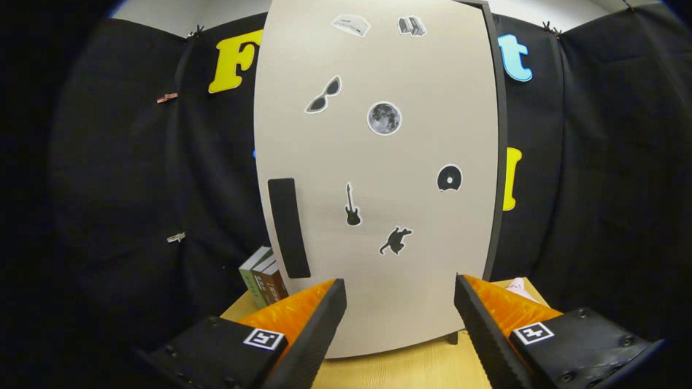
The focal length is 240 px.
> What's the additional depth of pixel (x=374, y=76) compared with pixel (x=298, y=343)? Reply in plain English.
Roughly 17.1 centimeters farther from the camera.
> How far does pixel (x=437, y=55) lie from the point of view of this shot? Reply in plain English.
The camera is 25.5 centimeters from pixel (x=437, y=55).
> What's the distance from my viewpoint to pixel (x=264, y=142)? Reply in plain English.
I'd estimate 25.1 centimeters.
> At what distance from the camera does pixel (x=208, y=120) appear? Reply in plain English.
Estimated at 86.1 centimeters.
> Find the distance between pixel (x=214, y=71) and the camera. Reply in plain English.
Close to 81.1 centimeters.
> Please give distance of pixel (x=264, y=142) from pixel (x=214, y=71). Reply in plain English.
approx 94.0 centimeters
> Quick check: how far is pixel (x=533, y=47) from pixel (x=208, y=120)? Reply in plain English.
Close to 144.6 centimeters.
> Say the depth of pixel (x=533, y=47). Reply in plain English.
Close to 58.4 centimeters.
